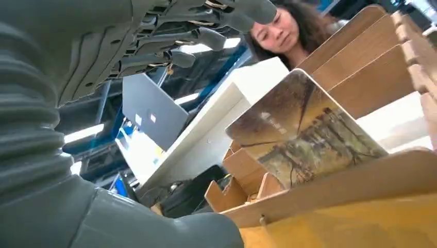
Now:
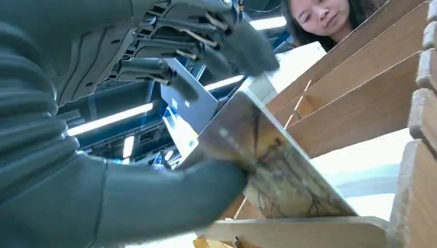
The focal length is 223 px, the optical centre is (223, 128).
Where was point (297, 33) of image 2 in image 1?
[256, 50]
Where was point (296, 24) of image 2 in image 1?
[255, 41]
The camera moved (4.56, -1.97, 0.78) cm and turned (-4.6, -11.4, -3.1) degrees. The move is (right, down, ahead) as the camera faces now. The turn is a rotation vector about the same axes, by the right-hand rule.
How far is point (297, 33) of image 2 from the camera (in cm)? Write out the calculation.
In image 1: (256, 50)
Lens distortion: small
Corrected for the turn = (256, 50) rotated by (4.6, 11.4, 3.1) degrees = (310, 28)
Disparity in x = 310 − 297 = 13 px
Pixels from centre = 310 − 223 = 87 px
Depth = (focal length × move right − pixels from centre × move ahead) ÷ disparity = (223 × 4.56 − 87 × 0.78) ÷ 13 = (1016.88 − 67.86) ÷ 13 = 949.02 ÷ 13 = 73.0 cm
